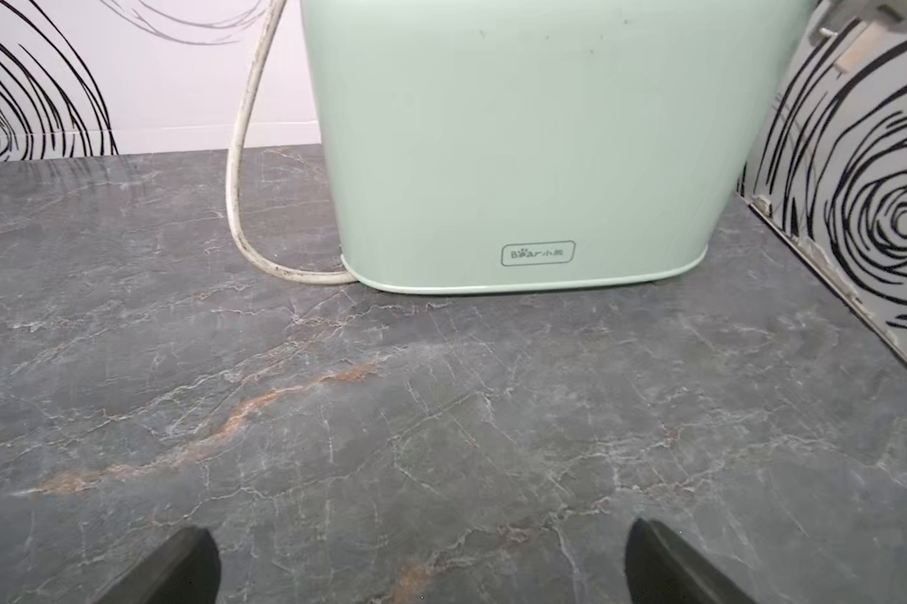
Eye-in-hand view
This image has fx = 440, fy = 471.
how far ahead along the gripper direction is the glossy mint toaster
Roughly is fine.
13 centimetres.
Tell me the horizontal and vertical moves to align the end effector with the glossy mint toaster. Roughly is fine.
Right by 5 centimetres; up by 7 centimetres.
